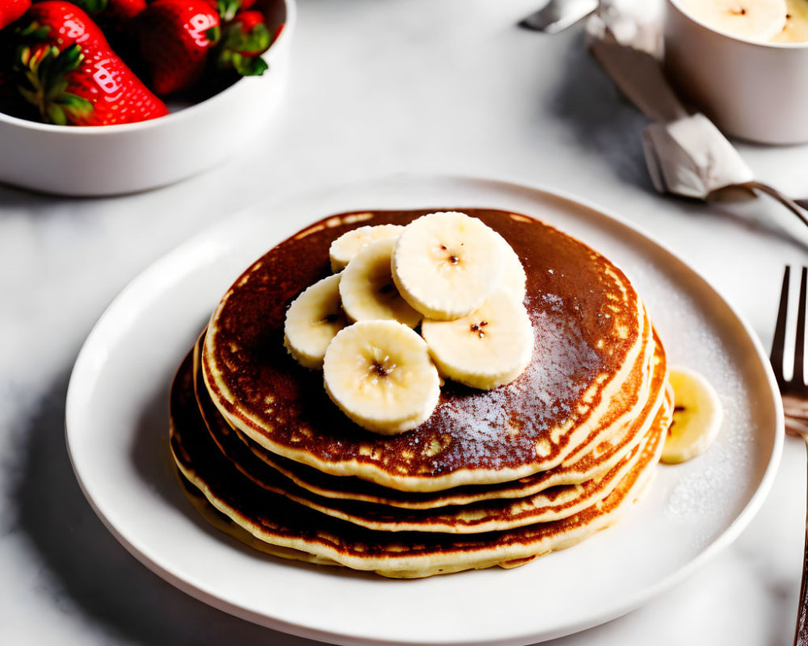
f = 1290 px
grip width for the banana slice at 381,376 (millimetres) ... 31
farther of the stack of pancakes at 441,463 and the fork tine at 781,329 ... fork tine
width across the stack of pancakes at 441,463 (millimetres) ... 131
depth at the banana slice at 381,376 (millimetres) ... 326
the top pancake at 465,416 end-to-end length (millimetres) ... 119
